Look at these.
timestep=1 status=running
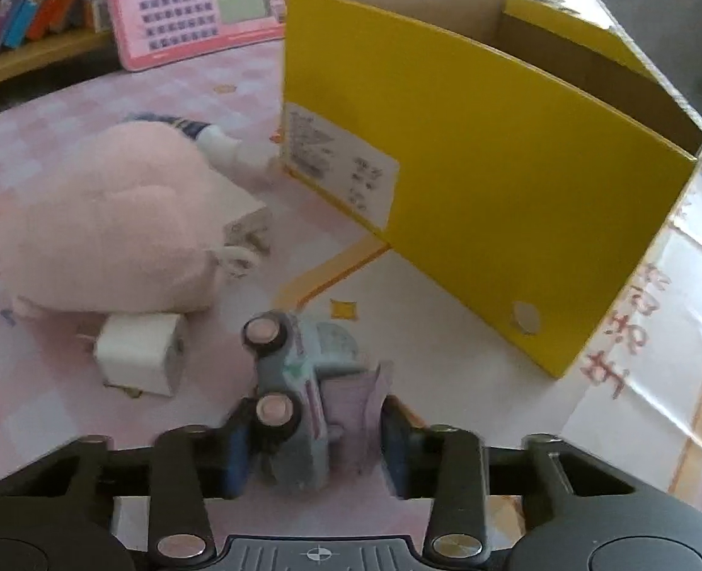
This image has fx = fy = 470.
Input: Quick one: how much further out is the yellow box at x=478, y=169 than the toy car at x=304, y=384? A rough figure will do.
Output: About 6 centimeters
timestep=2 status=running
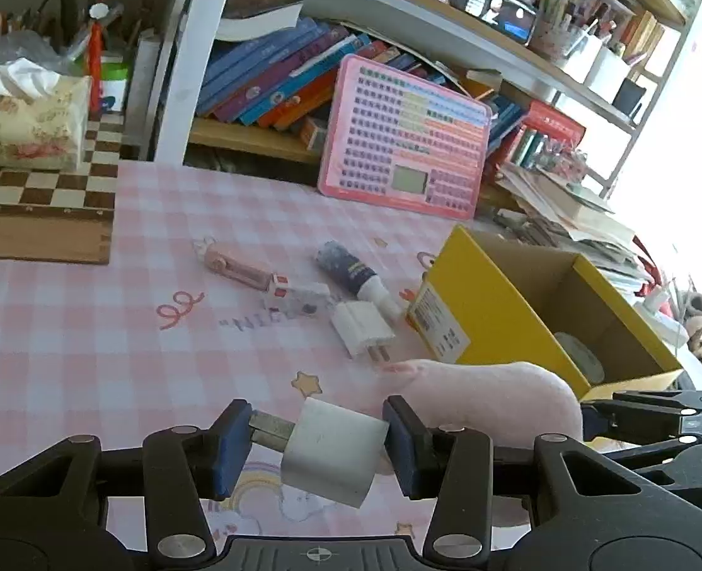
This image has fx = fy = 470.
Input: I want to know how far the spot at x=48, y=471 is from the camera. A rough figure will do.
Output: About 7 centimeters
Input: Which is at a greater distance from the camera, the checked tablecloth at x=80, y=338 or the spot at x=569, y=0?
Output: The spot at x=569, y=0
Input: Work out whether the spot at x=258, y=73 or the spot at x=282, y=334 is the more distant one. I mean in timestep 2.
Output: The spot at x=258, y=73
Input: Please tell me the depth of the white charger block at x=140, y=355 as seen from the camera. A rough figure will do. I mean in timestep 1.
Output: About 16 centimeters
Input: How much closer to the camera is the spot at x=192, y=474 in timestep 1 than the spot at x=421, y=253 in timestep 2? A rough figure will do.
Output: 57 centimeters
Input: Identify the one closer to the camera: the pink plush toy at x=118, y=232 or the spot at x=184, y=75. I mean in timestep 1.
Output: The pink plush toy at x=118, y=232
